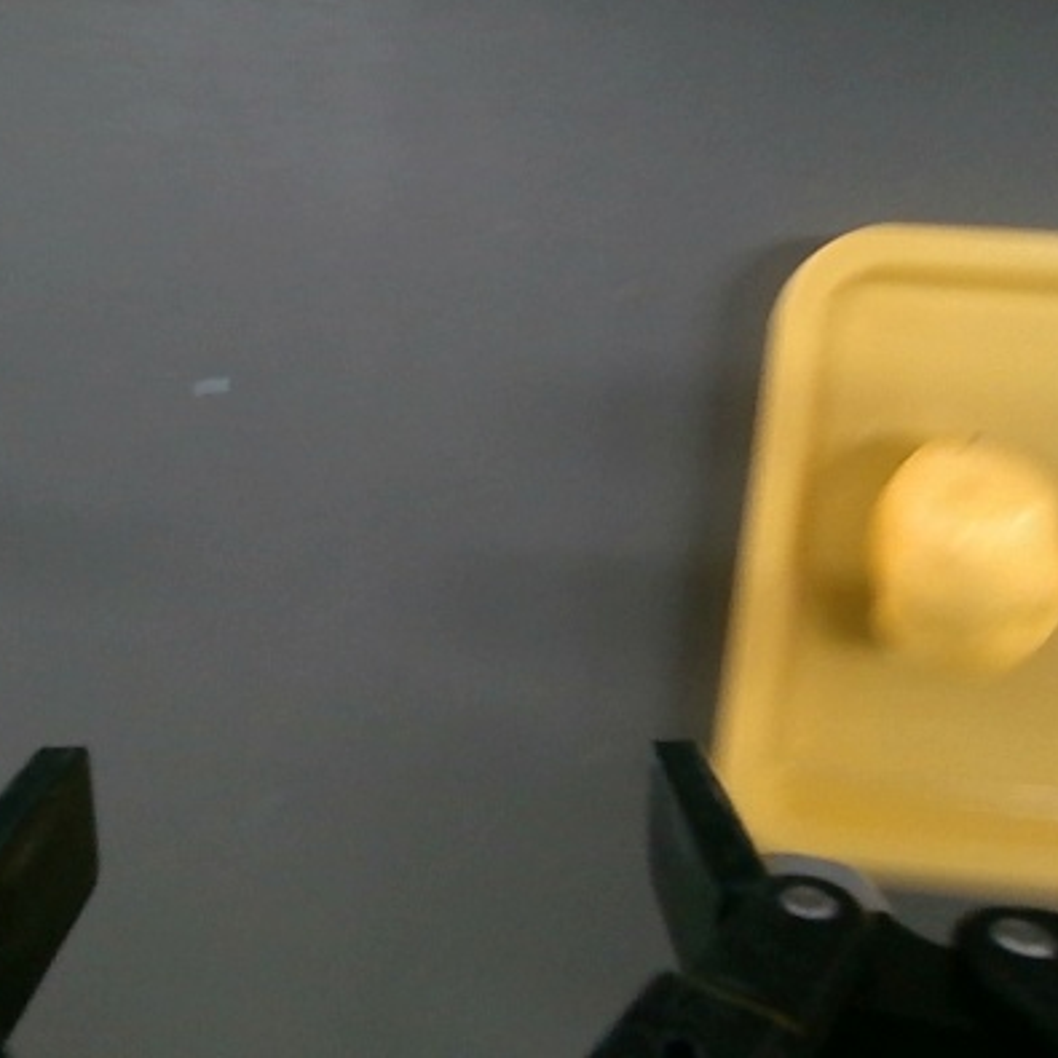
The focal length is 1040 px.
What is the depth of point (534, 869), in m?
0.48
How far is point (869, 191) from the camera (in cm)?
39.6
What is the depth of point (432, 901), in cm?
48.7
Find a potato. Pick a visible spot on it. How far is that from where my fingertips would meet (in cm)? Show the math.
Where the fingertips would meet: at (374, 819), depth ≈ 16.4 cm
Potato: at (968, 550), depth ≈ 36.4 cm
Ahead = object depth - fingertip depth = 36.4 - 16.4 = 20.0 cm
Right of the fingertips ≈ 19.7 cm
Down from the fingertips ≈ -1.9 cm
Total distance = √(ahead² + right² + down²) = √(20.0² + 19.7² + (-1.9)²) = 28.1 cm
